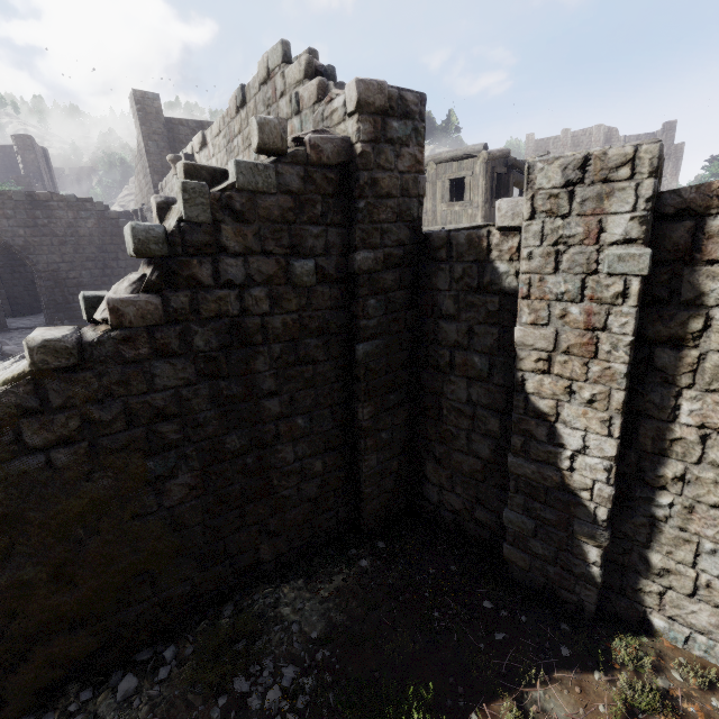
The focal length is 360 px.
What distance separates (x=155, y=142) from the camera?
64.5 ft

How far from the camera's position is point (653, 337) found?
4.32 meters

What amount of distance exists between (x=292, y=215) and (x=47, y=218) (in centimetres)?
2014

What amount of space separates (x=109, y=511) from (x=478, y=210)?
15.1 meters

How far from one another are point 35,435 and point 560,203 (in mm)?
6502

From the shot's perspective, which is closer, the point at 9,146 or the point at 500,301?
the point at 500,301

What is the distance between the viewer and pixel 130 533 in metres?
4.66

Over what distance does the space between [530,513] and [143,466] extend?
5544 mm

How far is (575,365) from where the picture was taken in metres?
4.58

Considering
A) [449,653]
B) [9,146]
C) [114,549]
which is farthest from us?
[9,146]

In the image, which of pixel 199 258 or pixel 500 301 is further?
pixel 500 301

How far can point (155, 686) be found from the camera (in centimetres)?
457

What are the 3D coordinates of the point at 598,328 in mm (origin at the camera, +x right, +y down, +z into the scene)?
(2872, -372, 4324)

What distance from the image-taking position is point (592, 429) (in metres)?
4.64

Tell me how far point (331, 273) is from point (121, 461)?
3785 millimetres

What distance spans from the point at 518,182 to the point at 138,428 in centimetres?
1764

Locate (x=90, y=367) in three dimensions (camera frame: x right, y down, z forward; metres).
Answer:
(-3.07, 0.10, 4.10)

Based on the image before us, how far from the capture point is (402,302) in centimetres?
616

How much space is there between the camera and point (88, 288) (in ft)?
63.9

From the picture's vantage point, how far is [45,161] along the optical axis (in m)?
38.3

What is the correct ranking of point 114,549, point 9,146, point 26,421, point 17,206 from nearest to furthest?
point 26,421 < point 114,549 < point 17,206 < point 9,146

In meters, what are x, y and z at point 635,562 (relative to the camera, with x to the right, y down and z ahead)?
(3.89, 2.86, 5.07)

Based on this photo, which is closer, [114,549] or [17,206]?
[114,549]
